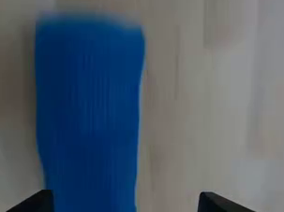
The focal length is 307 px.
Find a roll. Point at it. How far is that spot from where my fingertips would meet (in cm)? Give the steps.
Where the fingertips would meet: pixel (127, 201), depth: about 10.9 cm
Roll: pixel (88, 129), depth: about 13.5 cm
Ahead = object depth - fingertip depth = 13.5 - 10.9 = 2.6 cm
Right of the fingertips: about -1.5 cm
Down from the fingertips: about -2.8 cm
Straight-line distance = sqrt(ahead^2 + right^2 + down^2) = sqrt(2.6^2 + (-1.5)^2 + (-2.8)^2) = 4.1 cm
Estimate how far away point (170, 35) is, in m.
0.173
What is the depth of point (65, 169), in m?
0.144
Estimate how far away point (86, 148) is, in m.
0.139
